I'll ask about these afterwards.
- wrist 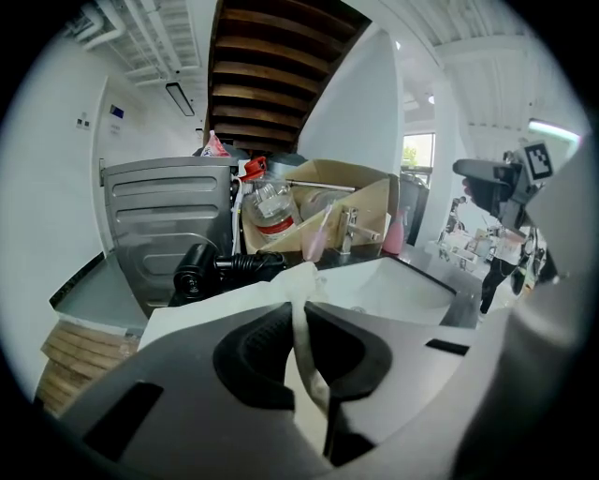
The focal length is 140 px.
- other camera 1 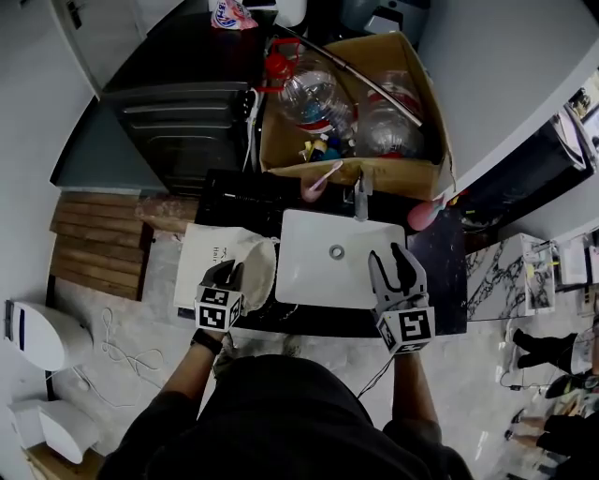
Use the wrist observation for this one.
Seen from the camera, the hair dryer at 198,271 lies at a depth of 8.5 in.
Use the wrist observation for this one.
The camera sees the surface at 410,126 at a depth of 81.0 in.
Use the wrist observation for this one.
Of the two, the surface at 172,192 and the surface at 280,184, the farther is the surface at 280,184.
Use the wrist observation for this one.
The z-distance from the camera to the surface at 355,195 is 18.2 in.
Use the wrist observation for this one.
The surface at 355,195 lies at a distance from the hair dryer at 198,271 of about 19.5 in.
